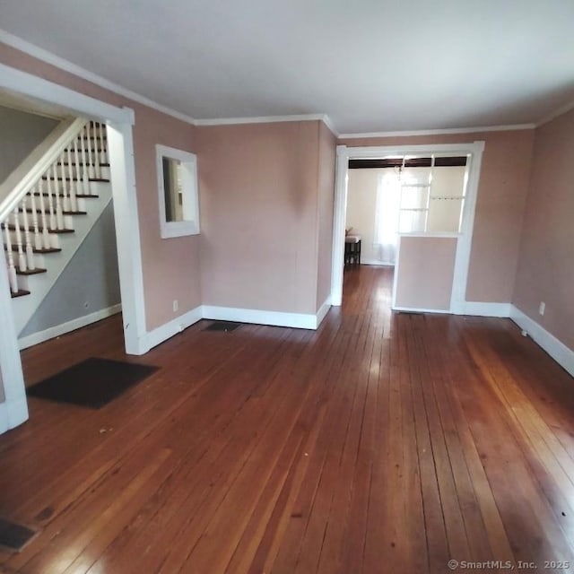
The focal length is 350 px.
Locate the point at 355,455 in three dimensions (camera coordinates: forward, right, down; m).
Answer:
(2.04, 0.40, 0.98)

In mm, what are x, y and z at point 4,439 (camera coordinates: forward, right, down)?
(2119, -1715, 921)

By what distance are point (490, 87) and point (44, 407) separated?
4.18 metres

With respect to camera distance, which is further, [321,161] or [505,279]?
[505,279]

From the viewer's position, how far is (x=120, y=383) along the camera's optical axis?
282cm

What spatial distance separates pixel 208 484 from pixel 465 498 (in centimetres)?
129

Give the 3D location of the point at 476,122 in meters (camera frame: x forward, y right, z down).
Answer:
(3.97, 2.16, -1.87)

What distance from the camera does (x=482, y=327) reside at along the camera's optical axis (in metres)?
4.23

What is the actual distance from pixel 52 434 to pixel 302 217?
9.59 ft

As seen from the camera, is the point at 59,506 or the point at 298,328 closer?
the point at 59,506

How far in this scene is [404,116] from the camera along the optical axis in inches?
147

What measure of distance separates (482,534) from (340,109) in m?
3.48

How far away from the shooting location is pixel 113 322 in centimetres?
427

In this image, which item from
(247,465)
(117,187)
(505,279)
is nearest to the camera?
(247,465)

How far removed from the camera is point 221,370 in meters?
3.07

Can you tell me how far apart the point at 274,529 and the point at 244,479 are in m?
0.34

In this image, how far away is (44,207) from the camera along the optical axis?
3865mm

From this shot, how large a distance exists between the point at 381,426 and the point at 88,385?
2261 mm

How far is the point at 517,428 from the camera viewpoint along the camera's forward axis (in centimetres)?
231

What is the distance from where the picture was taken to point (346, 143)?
472cm

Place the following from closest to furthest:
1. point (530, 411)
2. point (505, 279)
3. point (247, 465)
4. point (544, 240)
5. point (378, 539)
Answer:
1. point (378, 539)
2. point (247, 465)
3. point (530, 411)
4. point (544, 240)
5. point (505, 279)

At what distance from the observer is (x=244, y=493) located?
1.75 metres
